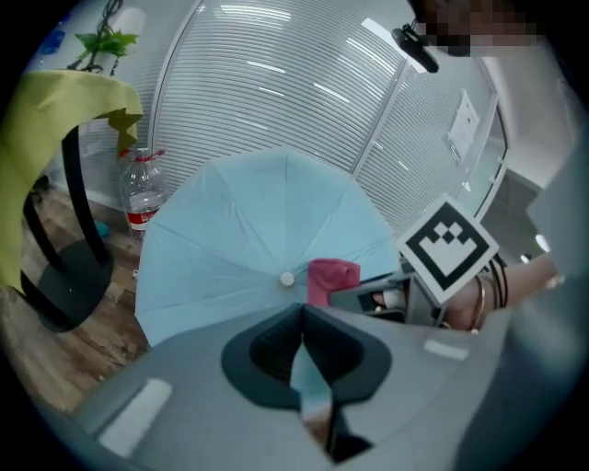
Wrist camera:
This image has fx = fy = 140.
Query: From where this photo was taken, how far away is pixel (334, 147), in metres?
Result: 0.633 m
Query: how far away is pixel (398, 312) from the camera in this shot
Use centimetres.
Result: 11.3 cm
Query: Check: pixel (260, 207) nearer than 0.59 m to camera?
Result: yes
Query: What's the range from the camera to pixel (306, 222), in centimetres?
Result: 27.2 cm
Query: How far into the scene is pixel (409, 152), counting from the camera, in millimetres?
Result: 652 mm
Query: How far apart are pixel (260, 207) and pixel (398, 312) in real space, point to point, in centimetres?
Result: 27.0 cm
